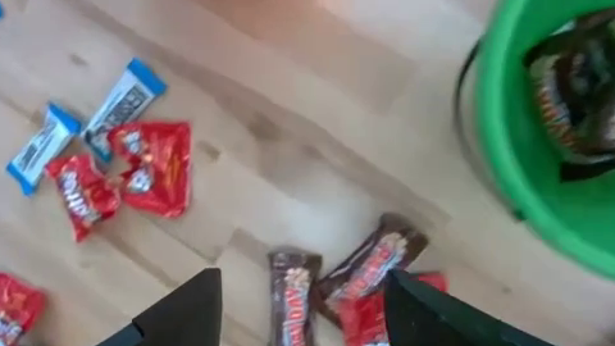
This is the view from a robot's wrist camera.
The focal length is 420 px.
If the gripper swept sideways toward the red packet at (89, 191), which of its sides, right or left, would the gripper reach first, as seen from the camera? -> right
If the red packet at (89, 191) had been mistakenly moved to exactly where the brown packet at (294, 264) is, which way would it need to go back in the image, left or right? -> left
When a scanner sweeps this picture from top to bottom, does it reach the red packet at (89, 191) earlier than the brown packet at (294, 264)? -> yes
